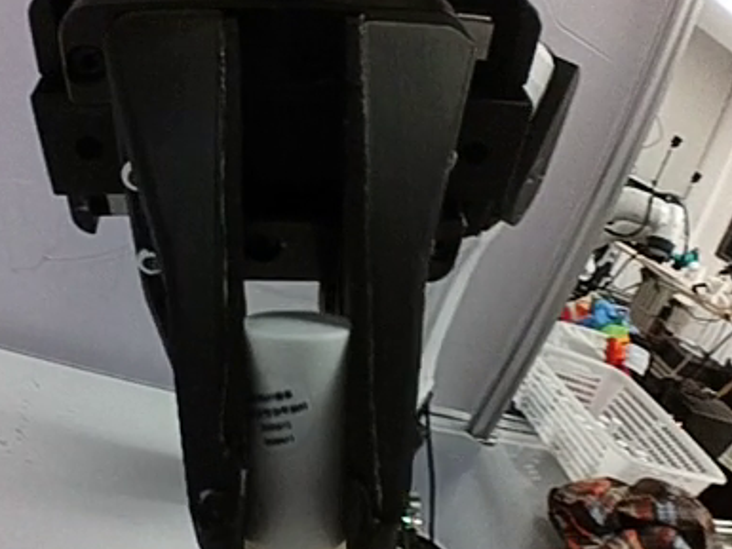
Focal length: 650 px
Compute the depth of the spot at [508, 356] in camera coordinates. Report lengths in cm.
87cm from the camera.
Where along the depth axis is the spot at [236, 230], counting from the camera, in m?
0.08m, roughly.
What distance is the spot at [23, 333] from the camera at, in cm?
I'd estimate 68cm.
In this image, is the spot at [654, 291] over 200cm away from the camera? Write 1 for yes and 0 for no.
1
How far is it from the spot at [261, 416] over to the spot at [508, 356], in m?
Estimated: 0.82m.
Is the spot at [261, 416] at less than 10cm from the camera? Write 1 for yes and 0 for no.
1
